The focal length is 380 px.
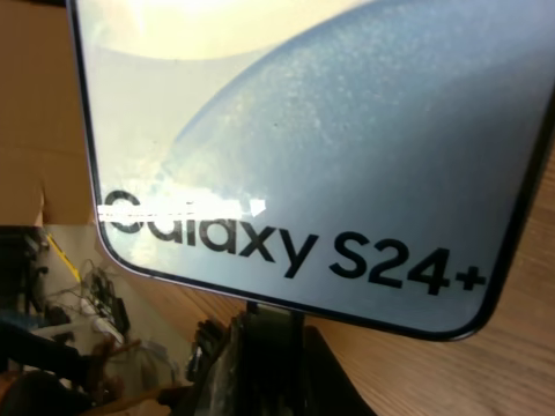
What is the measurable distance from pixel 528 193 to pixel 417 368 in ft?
1.164

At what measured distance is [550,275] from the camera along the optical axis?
28.8cm

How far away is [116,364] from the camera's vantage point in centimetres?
242.7

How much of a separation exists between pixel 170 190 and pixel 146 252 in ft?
0.047

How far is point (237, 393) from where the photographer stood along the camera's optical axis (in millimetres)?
61

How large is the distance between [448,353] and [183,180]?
0.351 m

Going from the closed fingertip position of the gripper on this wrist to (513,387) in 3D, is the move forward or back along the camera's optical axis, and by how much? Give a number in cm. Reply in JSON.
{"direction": "forward", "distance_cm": 20.8}

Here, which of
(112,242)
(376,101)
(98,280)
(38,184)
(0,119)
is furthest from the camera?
(98,280)

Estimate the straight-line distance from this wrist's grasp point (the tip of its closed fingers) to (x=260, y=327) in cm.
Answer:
2.0

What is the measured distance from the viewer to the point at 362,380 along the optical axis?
0.394 meters

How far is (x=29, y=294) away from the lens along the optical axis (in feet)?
12.308

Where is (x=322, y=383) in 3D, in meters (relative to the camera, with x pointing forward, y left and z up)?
(0.064, -0.008, -0.030)

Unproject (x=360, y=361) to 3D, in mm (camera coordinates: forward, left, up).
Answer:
(396, -88, -163)

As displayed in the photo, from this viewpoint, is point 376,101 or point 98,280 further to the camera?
point 98,280

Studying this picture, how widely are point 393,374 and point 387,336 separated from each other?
0.037m

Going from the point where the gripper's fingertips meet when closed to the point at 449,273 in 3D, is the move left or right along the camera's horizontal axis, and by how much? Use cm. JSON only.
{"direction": "right", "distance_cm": 2.6}

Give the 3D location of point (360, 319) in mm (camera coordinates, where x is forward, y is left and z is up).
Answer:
(66, -15, -20)

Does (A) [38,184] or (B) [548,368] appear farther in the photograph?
(A) [38,184]

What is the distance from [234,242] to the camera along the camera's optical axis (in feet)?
0.214

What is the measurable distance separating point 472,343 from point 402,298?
0.320m

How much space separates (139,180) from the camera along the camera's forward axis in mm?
67

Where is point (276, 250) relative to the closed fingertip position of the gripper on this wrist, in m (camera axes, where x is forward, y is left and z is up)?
(-0.031, 0.002, 0.027)

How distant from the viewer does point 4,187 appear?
0.717 meters

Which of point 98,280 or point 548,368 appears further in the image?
point 98,280

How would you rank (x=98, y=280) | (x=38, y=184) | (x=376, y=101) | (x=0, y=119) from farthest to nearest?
(x=98, y=280)
(x=38, y=184)
(x=0, y=119)
(x=376, y=101)

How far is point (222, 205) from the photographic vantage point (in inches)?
2.50
